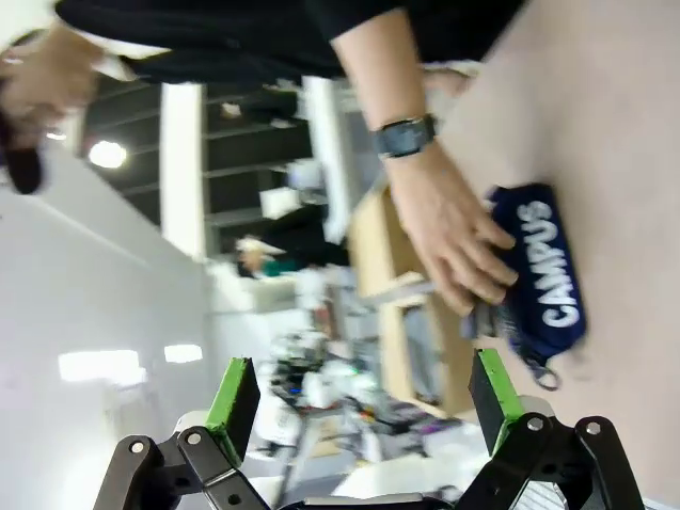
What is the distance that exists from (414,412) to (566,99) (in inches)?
103.42

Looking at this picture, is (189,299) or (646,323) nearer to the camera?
(646,323)

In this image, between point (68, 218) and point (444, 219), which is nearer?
point (444, 219)

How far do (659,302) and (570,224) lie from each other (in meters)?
0.151

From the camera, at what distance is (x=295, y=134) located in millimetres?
5939

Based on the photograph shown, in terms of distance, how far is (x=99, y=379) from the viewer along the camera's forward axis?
227.6 cm

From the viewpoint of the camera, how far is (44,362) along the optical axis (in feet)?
5.554

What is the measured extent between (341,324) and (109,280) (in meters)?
1.901

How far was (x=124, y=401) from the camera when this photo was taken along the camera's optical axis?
2.542 m

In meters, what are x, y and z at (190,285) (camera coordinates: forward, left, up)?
(5.075, 2.055, -0.413)

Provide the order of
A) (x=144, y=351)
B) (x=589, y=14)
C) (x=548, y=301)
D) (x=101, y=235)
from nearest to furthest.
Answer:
(x=589, y=14) < (x=548, y=301) < (x=101, y=235) < (x=144, y=351)

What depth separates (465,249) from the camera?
0.392 meters

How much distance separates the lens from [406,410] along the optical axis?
2.785m

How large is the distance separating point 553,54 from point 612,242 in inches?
8.79

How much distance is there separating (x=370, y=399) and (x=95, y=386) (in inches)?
74.69

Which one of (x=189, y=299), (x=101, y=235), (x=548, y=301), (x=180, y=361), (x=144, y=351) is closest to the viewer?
(x=548, y=301)

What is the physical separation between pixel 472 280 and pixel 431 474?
68.5cm

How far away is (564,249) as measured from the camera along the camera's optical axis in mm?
404

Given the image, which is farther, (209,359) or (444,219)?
(209,359)

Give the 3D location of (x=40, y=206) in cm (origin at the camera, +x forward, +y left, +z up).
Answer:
(190.6, 187.1, 31.4)

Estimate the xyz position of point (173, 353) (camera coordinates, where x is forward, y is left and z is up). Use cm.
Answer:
(390.2, 182.5, -107.5)

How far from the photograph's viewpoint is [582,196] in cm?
37.3

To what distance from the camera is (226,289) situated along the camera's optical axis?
5843 millimetres
